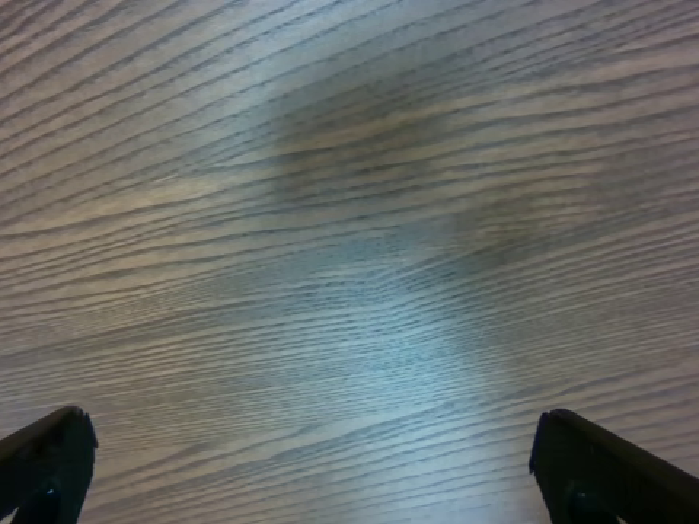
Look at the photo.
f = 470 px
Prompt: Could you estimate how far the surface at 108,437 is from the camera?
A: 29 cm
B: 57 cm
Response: A

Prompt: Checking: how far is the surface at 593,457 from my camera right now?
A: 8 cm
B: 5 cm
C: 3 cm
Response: A

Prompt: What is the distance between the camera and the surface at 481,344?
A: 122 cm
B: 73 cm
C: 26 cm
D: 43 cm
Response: C

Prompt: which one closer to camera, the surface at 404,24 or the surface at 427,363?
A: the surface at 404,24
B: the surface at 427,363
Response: A

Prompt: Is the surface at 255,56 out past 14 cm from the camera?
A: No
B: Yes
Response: B

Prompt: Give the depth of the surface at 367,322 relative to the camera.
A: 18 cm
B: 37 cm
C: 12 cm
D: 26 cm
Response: D

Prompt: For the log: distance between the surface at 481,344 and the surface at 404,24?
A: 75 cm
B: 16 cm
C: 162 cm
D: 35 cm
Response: B

